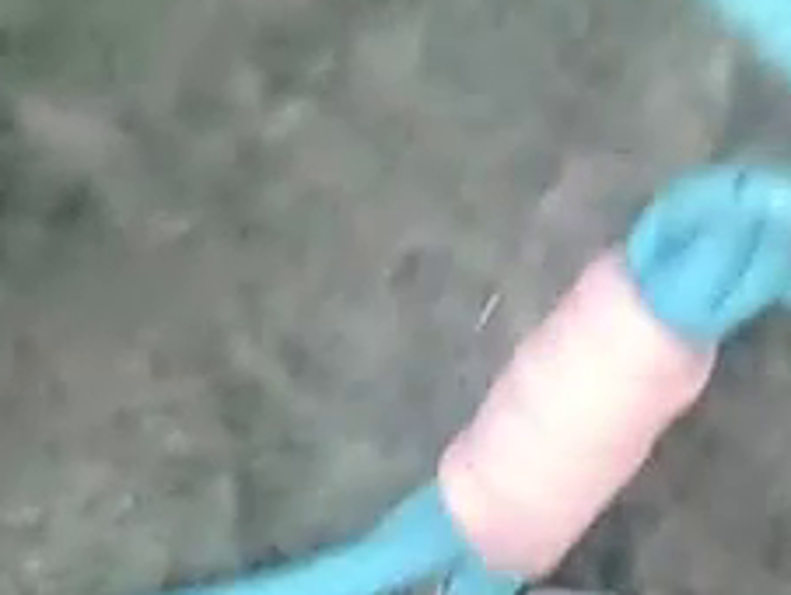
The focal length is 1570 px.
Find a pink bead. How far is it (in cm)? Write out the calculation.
Pixel: (575, 414)
Edge pixels: (466, 537), (654, 320)
Span in the image = sqrt((654 - 466)^2 + (537 - 320)^2) = 287 px
Real span ≈ 3.1 cm
Depth = focal length * real span / span in the image = 1570 * 3.1 / 287 = 17.0 cm
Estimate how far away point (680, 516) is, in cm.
18.0
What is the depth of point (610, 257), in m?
0.17
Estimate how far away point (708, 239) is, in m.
0.16
